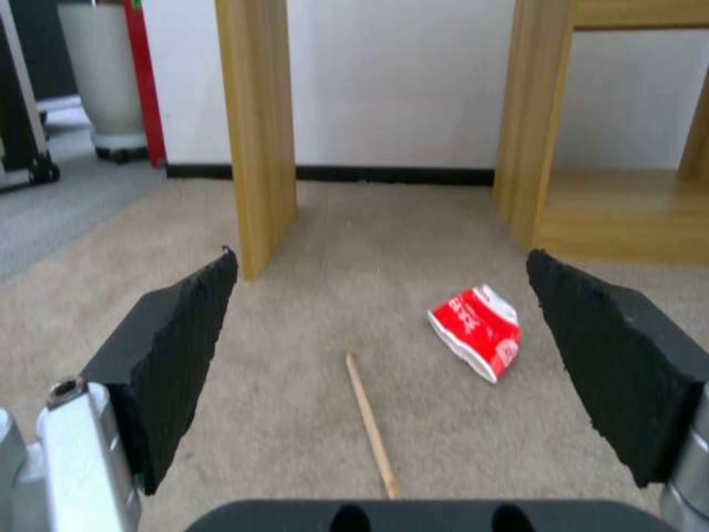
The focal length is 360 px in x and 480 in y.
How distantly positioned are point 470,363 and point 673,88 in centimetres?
117.7

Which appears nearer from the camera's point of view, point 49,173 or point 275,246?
point 275,246

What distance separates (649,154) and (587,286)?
58.99 inches

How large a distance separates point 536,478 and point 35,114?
1.773m

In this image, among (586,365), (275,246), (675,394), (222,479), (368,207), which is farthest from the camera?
(368,207)

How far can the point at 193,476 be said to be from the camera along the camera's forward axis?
0.447 m

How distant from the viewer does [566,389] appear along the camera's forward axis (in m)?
0.548

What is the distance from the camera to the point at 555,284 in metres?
0.109

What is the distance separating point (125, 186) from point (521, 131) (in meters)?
1.378

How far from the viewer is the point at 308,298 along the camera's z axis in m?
0.752

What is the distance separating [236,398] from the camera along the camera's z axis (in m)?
0.542

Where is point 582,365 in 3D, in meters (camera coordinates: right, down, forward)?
(0.064, 0.021, 0.100)

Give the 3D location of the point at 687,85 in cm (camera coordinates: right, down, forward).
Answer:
(108.4, -43.9, 115.6)

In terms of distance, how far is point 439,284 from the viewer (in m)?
0.787

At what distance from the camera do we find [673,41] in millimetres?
1129

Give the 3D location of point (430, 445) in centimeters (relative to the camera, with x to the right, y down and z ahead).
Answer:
(10.1, 18.2, 47.7)

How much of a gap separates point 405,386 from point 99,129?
1.693 meters

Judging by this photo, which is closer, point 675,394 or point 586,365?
point 675,394

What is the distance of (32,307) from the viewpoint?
0.735 meters

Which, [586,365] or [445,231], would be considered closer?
[586,365]

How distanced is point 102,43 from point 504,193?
1.609 m

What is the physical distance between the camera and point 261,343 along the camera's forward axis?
640 mm

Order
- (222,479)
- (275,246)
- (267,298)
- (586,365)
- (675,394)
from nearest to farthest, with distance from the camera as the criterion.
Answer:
(675,394) < (586,365) < (222,479) < (267,298) < (275,246)
